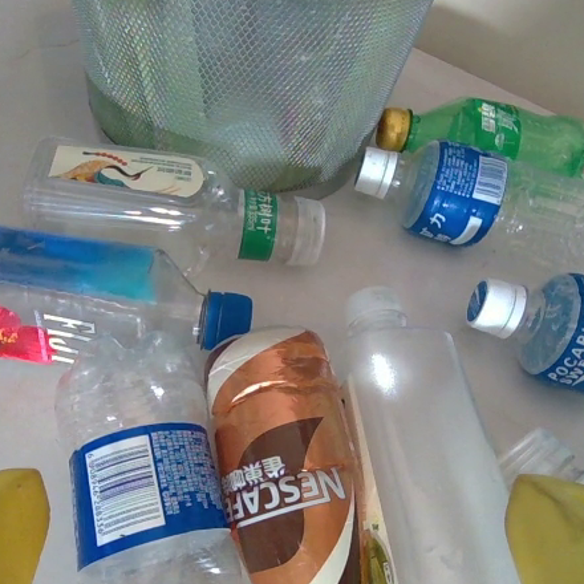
To get the blue-labelled bottle at pixel (x=455, y=193) out of the picture by the shortest sideways route, do I slide it left or right?
right
If tape were laid horizontally from the left edge of the picture, which would it reach only using more tape, the brown Nescafe bottle at pixel (x=288, y=461) or the blue-labelled bottle at pixel (x=455, y=193)?
the blue-labelled bottle
Suppose one were moved onto the camera's line of sight to the other, both keeping their distances. Which of the blue-labelled bottle at pixel (x=455, y=193) or the brown Nescafe bottle at pixel (x=288, y=461) would do the blocking?
the brown Nescafe bottle
